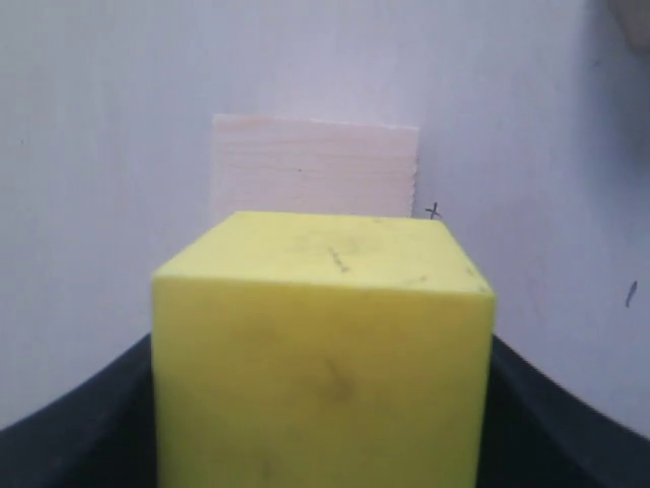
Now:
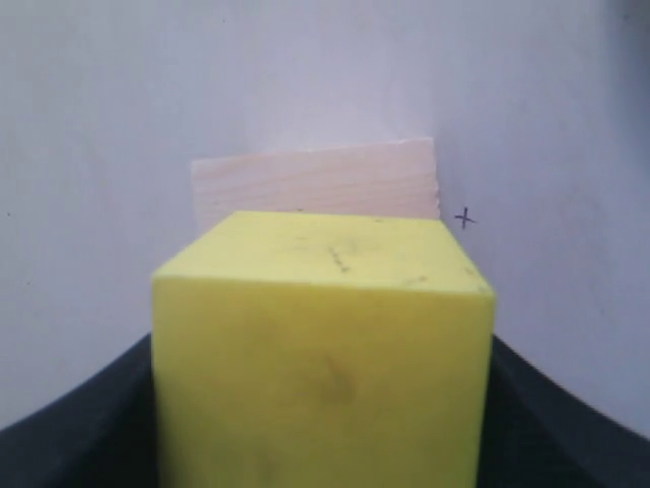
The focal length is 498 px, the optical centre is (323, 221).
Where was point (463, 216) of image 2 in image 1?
[432, 209]
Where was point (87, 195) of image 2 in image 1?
[101, 137]
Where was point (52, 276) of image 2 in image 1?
[55, 205]
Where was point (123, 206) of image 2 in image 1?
[133, 153]
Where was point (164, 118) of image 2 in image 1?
[184, 80]
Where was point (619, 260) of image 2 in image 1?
[555, 267]
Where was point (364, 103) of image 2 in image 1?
[364, 97]
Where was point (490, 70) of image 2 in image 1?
[475, 88]
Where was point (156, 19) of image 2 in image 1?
out of view
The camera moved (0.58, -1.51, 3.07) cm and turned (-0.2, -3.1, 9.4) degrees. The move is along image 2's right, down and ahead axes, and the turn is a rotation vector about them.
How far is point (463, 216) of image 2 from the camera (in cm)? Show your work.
Match in image 1: (432, 209)
Lens distortion: small
Without the rotation = (432, 209) rotated by (0.2, 3.1, -9.4) degrees = (457, 187)
Shift in y = 187 - 216 = -29 px
Pixels from centre = 187 - 221 = -34 px
Depth = (focal length * move down - pixels from centre * move ahead) / shift = (498 * (-1.51) - (-34) * 3.07) / (-29) = (-751.98 - (-104.38)) / (-29) = -647.6 / (-29) = 22.3 cm
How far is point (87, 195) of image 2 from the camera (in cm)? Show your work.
Match in image 1: (101, 137)
Lens distortion: small
Without the rotation = (101, 137) rotated by (0.2, 3.1, -9.4) degrees = (122, 172)
Shift in x = 122 - 87 = 35 px
Pixels from centre = 122 - 323 = -201 px
Depth = (focal length * move right - pixels from centre * move ahead) / shift = (498 * 0.58 - (-201) * 3.07) / 35 = (288.84 - (-617.07)) / 35 = 905.91 / 35 = 25.9 cm
